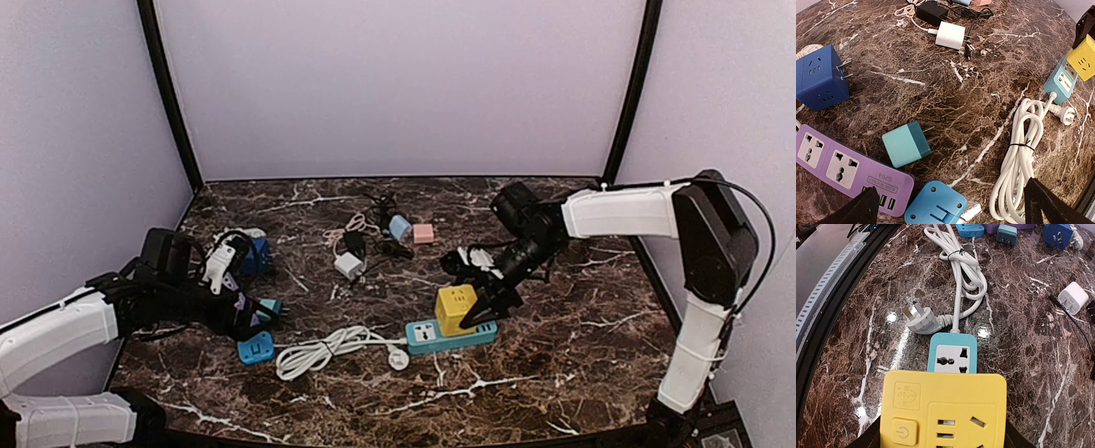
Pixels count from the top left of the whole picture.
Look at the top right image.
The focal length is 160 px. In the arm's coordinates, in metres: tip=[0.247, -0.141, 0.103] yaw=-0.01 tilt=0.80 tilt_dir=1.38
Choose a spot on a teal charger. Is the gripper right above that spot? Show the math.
Teal charger: pixel (905, 144)
Spot straight below the gripper: (932, 186)
Gap right in the image ≈ -0.030 m
Gap up in the image ≈ 0.046 m
Image right, in the arm's axes = (cos(yaw), sin(yaw)) = (cos(-0.01), sin(-0.01)) = (1.000, -0.010)
Image up, in the arm's axes = (-sin(yaw), cos(yaw)) = (0.010, 1.000)
Move = gap right * image right + gap up * image up = -0.030 * (1.000, -0.010) + 0.046 * (0.010, 1.000) = (-0.030, 0.046) m
Goal = tip + move = (0.247, -0.141) + (-0.030, 0.046) = (0.217, -0.095) m
Distance to move = sqrt((-0.030)^2 + 0.046^2) = 0.055 m
Lined up (within 0.02 m)? 0.055 >= 0.02, so no
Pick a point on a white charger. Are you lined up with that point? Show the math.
White charger: pixel (949, 35)
Spot straight below the gripper: (932, 186)
Gap right in the image ≈ 0.023 m
Gap up in the image ≈ 0.211 m
Image right, in the arm's axes = (cos(yaw), sin(yaw)) = (cos(-0.01), sin(-0.01)) = (1.000, -0.010)
Image up, in the arm's axes = (-sin(yaw), cos(yaw)) = (0.010, 1.000)
Move = gap right * image right + gap up * image up = 0.023 * (1.000, -0.010) + 0.211 * (0.010, 1.000) = (0.025, 0.211) m
Goal = tip + move = (0.247, -0.141) + (0.025, 0.211) = (0.272, 0.070) m
Distance to move = sqrt(0.025^2 + 0.211^2) = 0.212 m
Lined up (within 0.02 m)? 0.212 >= 0.02, so no
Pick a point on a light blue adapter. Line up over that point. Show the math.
Light blue adapter: pixel (936, 204)
Spot straight below the gripper: (932, 186)
Gap right in the image ≈ 0.005 m
Gap up in the image ≈ -0.021 m
Image right, in the arm's axes = (cos(yaw), sin(yaw)) = (cos(-0.01), sin(-0.01)) = (1.000, -0.010)
Image up, in the arm's axes = (-sin(yaw), cos(yaw)) = (0.010, 1.000)
Move = gap right * image right + gap up * image up = 0.005 * (1.000, -0.010) + (-0.021) * (0.010, 1.000) = (0.005, -0.021) m
Goal = tip + move = (0.247, -0.141) + (0.005, -0.021) = (0.252, -0.162) m
Distance to move = sqrt(0.005^2 + (-0.021)^2) = 0.022 m
Lined up before the move (within 0.02 m)? 0.022 >= 0.02, so no
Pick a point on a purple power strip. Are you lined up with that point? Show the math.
Purple power strip: pixel (838, 163)
Spot straight below the gripper: (932, 186)
Gap right in the image ≈ -0.104 m
Gap up in the image ≈ 0.019 m
Image right, in the arm's axes = (cos(yaw), sin(yaw)) = (cos(-0.01), sin(-0.01)) = (1.000, -0.010)
Image up, in the arm's axes = (-sin(yaw), cos(yaw)) = (0.010, 1.000)
Move = gap right * image right + gap up * image up = -0.104 * (1.000, -0.010) + 0.019 * (0.010, 1.000) = (-0.104, 0.020) m
Goal = tip + move = (0.247, -0.141) + (-0.104, 0.020) = (0.143, -0.121) m
Distance to move = sqrt((-0.104)^2 + 0.020^2) = 0.106 m
Lined up (within 0.02 m)? 0.106 >= 0.02, so no
